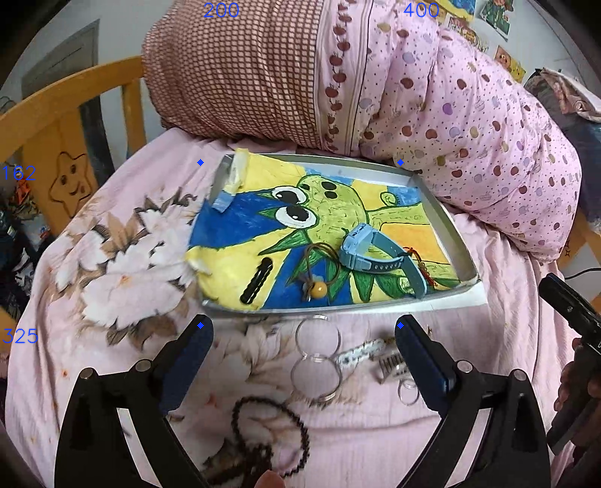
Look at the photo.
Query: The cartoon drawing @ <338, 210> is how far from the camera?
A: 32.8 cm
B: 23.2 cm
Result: A
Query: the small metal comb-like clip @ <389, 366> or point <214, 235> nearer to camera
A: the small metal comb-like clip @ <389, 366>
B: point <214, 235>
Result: A
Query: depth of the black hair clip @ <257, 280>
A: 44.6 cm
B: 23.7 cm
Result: B
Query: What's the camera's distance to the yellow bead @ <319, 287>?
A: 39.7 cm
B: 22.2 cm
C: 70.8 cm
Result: B
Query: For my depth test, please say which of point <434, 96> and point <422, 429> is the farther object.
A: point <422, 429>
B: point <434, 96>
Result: B
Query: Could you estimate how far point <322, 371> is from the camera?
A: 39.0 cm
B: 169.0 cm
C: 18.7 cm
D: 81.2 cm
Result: C
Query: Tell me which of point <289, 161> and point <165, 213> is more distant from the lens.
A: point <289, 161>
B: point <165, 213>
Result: A
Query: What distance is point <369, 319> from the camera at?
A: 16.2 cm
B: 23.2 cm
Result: B
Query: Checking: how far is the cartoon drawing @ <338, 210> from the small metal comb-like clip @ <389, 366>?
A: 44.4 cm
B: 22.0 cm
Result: B
